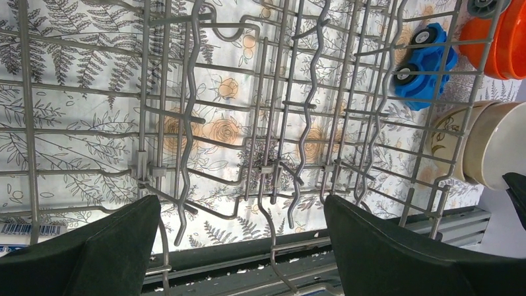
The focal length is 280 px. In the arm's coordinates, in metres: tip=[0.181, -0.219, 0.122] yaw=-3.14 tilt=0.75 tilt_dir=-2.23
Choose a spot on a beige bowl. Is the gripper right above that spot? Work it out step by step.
Beige bowl: at (441, 141)
Spot straight below the gripper: (183, 152)
Offset right in the image ≈ 0.354 m
Offset up in the image ≈ -0.026 m, ignoring height (the point only appears above the landing spot because of the viewpoint)
Image right, in the arm's axes = (cos(yaw), sin(yaw)) = (cos(-3.14), sin(-3.14)) = (-1.000, -0.002)
Image up, in the arm's axes = (-sin(yaw), cos(yaw)) = (0.002, -1.000)
Move = offset right * image right + offset up * image up = 0.354 * (-1.000, -0.002) + (-0.026) * (0.002, -1.000) = (-0.354, 0.025) m
Target = tip + move = (0.181, -0.219) + (-0.354, 0.025) = (-0.173, -0.194) m
Length of the move = sqrt((-0.354)^2 + 0.025^2) = 0.355 m
Lined up (within 0.02 m)? 0.355 >= 0.02, so no
